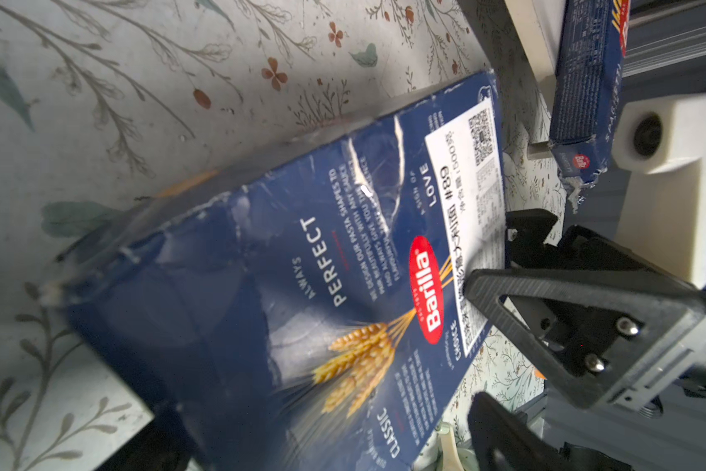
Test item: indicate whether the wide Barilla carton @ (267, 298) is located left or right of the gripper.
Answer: left
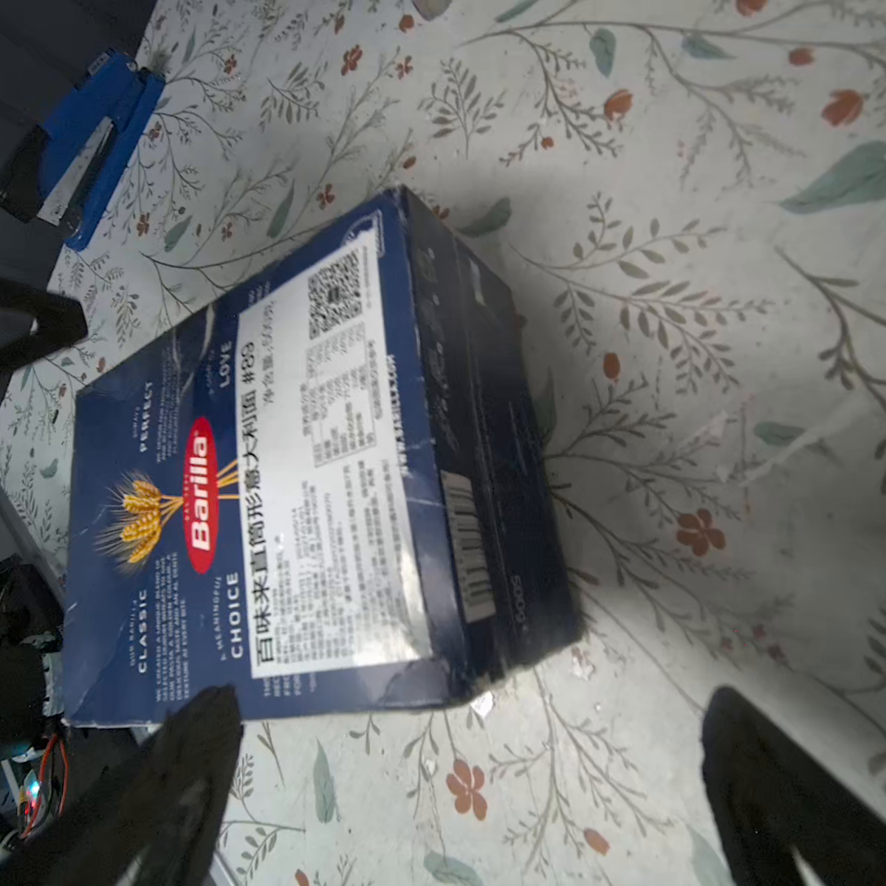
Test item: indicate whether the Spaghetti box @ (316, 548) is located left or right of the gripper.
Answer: left
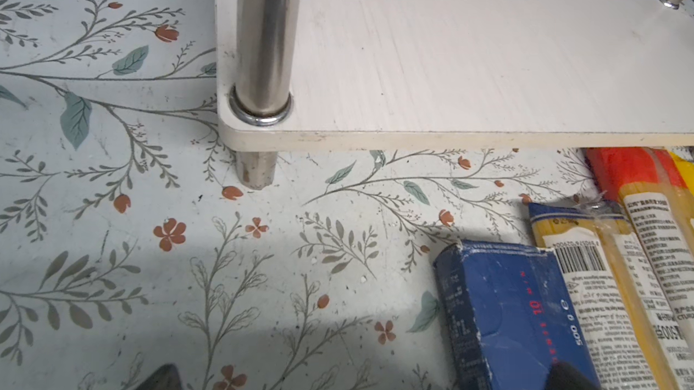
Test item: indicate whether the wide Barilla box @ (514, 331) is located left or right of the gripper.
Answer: right
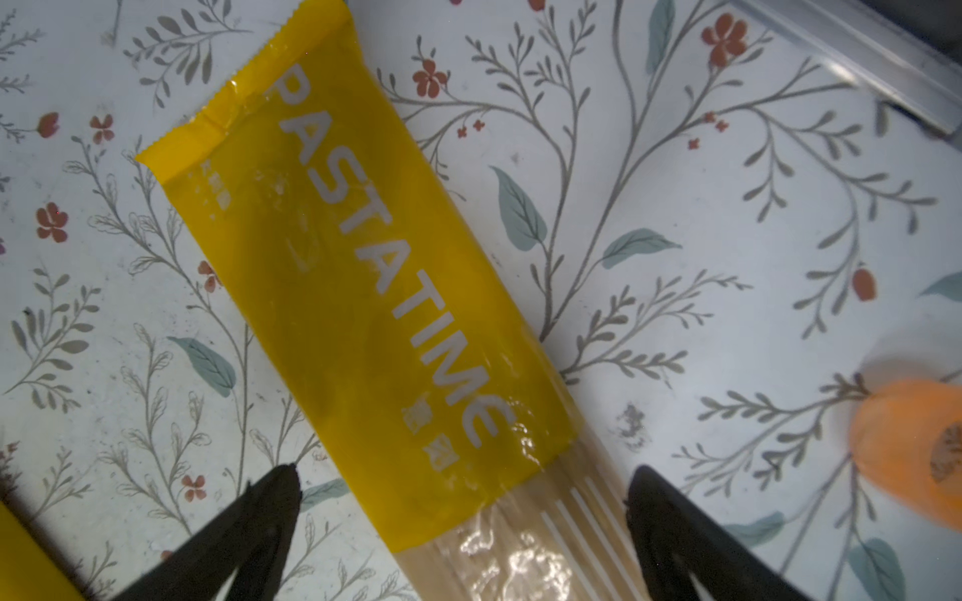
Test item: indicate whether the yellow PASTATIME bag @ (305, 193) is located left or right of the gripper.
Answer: left
